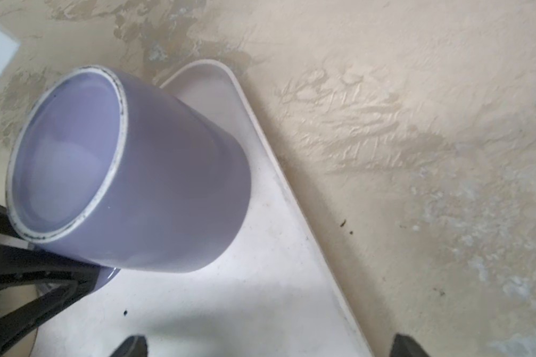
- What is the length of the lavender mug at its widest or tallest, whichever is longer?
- 11.3 centimeters
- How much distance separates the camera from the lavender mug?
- 14.5 centimeters
